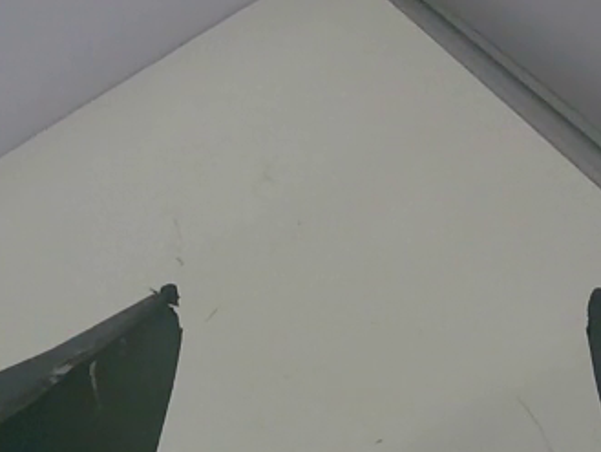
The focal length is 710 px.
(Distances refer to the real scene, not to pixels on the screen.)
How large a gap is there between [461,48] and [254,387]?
353 mm

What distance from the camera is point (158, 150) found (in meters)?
0.69

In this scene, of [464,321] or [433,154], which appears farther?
[433,154]

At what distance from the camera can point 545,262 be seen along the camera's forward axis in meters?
0.46

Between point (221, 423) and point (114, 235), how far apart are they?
22.9cm

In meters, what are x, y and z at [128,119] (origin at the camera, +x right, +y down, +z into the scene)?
(-0.171, -0.107, 0.743)

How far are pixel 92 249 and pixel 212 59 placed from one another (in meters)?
0.23

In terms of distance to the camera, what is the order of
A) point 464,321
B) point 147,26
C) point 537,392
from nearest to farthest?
1. point 537,392
2. point 464,321
3. point 147,26

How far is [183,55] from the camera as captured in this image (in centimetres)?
77.4

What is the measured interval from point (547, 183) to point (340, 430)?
223 millimetres

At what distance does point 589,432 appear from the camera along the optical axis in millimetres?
384

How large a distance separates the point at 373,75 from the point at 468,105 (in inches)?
4.09

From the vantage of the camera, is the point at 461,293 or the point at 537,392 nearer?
the point at 537,392

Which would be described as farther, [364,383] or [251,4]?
[251,4]

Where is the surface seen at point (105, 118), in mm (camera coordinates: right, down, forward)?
(-199, -111, 763)

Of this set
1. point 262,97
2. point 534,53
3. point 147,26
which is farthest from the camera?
point 147,26

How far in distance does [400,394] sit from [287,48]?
39.5 centimetres

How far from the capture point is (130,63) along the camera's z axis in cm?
78.1

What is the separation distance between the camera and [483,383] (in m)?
0.43

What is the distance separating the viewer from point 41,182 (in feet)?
2.42

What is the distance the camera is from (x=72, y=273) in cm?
64.0

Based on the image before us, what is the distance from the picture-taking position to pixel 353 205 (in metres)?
0.56

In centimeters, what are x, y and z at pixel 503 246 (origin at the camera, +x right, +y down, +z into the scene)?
(13.9, 1.4, 47.8)
